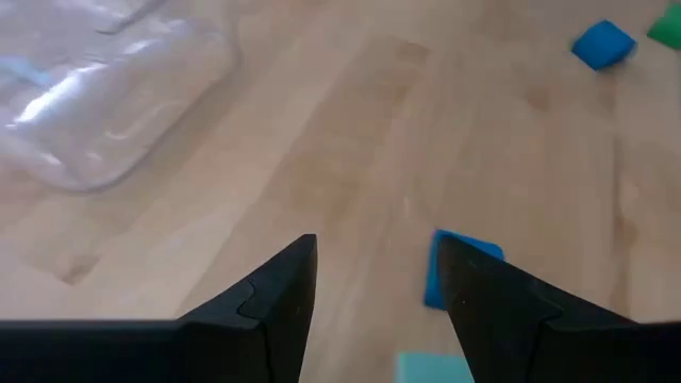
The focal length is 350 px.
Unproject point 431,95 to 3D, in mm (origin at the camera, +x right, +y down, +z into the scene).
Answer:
(61, -69, 237)

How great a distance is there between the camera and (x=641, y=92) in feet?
0.84

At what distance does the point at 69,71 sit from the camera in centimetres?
22.0

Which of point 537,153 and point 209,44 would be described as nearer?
point 537,153

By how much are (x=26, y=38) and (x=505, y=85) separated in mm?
334

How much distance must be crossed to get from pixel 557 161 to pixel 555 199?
30 mm

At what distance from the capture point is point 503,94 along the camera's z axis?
0.24 m

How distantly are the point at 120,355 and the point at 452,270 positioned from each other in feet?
0.25

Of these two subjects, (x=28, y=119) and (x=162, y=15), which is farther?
(x=162, y=15)

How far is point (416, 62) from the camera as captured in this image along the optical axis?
253mm

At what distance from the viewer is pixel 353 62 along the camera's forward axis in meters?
0.25

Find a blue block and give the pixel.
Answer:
[435, 284]

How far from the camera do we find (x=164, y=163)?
19.1cm

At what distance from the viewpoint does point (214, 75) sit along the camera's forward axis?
0.23 metres

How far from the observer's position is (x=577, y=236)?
18.8cm

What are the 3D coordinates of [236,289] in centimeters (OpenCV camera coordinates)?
(-2.2, 2.0, 7.1)

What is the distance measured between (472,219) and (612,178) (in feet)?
0.33
